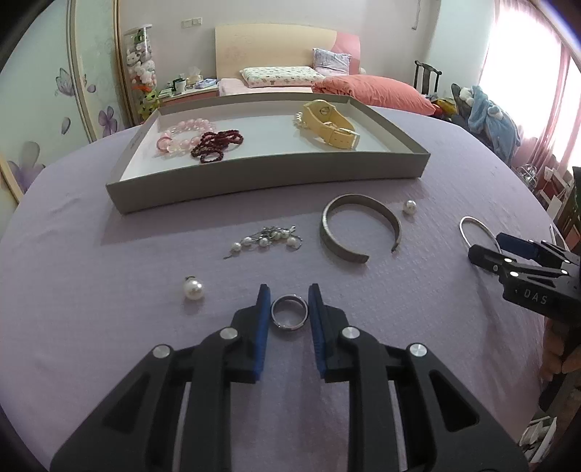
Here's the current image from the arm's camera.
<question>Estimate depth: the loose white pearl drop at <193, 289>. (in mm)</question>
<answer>122 millimetres.</answer>
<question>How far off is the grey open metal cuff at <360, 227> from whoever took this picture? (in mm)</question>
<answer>173 millimetres.</answer>
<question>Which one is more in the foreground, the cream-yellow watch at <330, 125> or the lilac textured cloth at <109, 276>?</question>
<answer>The lilac textured cloth.</answer>
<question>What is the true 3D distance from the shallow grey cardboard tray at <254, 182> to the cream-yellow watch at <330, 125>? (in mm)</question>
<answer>134 millimetres.</answer>
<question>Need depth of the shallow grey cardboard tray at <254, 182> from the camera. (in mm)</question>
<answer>182 millimetres.</answer>
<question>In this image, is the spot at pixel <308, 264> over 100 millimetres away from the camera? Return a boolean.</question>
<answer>True</answer>
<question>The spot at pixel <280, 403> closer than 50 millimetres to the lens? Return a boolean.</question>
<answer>False</answer>
